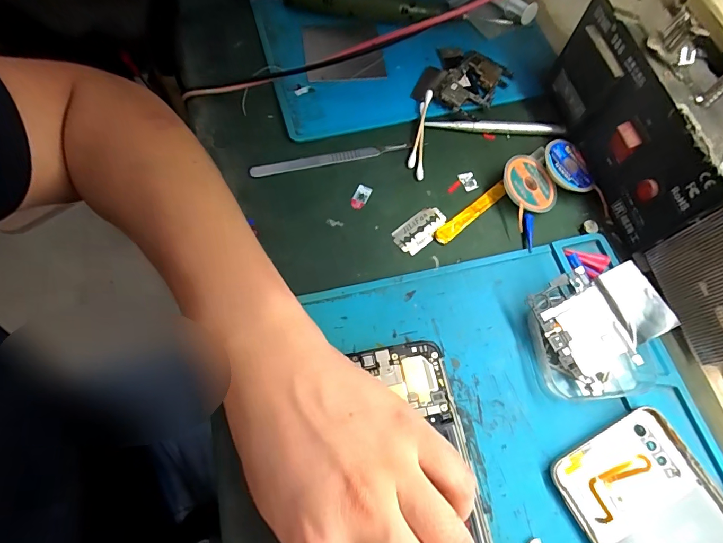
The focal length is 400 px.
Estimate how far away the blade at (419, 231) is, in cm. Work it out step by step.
Edges: (398, 247), (442, 212)
Physical size across the view ≈ 4.0 cm
Size in the image = √((442 - 398)² + (247 - 212)²) = 56 px
Distance from the camera = focal length × physical size / size in the image = 400 × 4.0 / 56 = 28.6 cm
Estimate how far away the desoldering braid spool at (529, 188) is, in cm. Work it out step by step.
Edges: (520, 154), (521, 231)
Physical size across the view ≈ 5.6 cm
Size in the image = √((521 - 520)² + (231 - 154)²) = 77 px
Distance from the camera = focal length × physical size / size in the image = 400 × 5.6 / 77 = 29.1 cm
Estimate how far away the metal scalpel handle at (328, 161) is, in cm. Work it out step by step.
Edges: (248, 173), (408, 145)
Physical size across the view ≈ 12.2 cm
Size in the image = √((408 - 248)² + (173 - 145)²) = 162 px
Distance from the camera = focal length × physical size / size in the image = 400 × 12.2 / 162 = 30.1 cm
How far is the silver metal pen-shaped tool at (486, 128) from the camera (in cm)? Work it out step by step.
Edges: (424, 124), (566, 130)
Physical size across the view ≈ 11.3 cm
Size in the image = √((566 - 424)² + (130 - 124)²) = 142 px
Distance from the camera = focal length × physical size / size in the image = 400 × 11.3 / 142 = 31.8 cm
